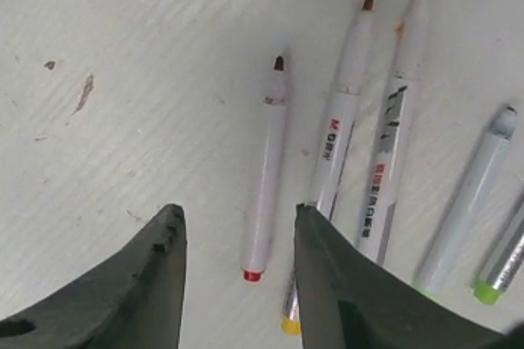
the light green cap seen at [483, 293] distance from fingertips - 127 millimetres
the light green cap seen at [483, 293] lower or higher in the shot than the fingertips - lower
